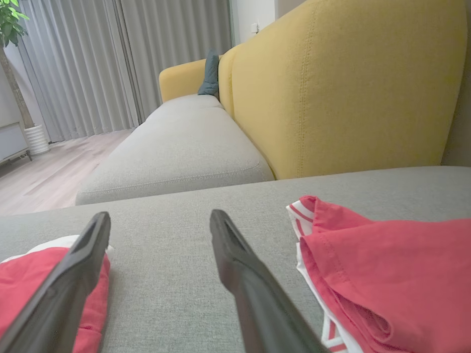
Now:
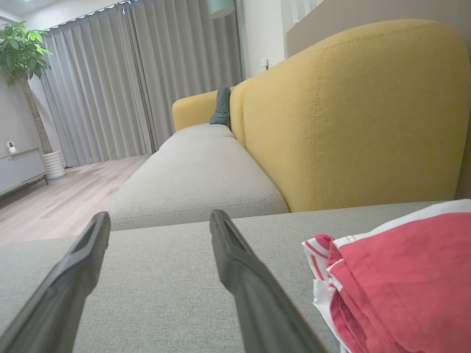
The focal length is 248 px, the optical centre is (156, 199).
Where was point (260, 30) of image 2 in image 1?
out of view
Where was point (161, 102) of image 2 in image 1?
[147, 72]
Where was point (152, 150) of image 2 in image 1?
[139, 123]
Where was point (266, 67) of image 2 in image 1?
[256, 32]
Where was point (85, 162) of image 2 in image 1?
[70, 137]
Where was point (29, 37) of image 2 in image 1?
[3, 0]
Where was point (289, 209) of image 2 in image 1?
[275, 176]
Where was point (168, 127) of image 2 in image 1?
[155, 99]
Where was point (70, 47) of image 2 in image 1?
[48, 10]
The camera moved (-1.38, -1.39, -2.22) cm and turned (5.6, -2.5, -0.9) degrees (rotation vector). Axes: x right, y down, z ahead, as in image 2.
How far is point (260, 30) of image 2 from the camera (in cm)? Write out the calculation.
Match in image 1: out of view, so can't triangulate
Depth ≈ 209.3 cm
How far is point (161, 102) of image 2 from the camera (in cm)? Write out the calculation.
Match in image 1: (147, 72)
Lens distortion: small
With the camera's turn undone = (147, 72) rotated by (-5.6, 2.5, 0.9) degrees = (160, 101)
Parallax in x = 160 − 161 = -1 px, too small to triangulate
Depth ≈ 375.5 cm
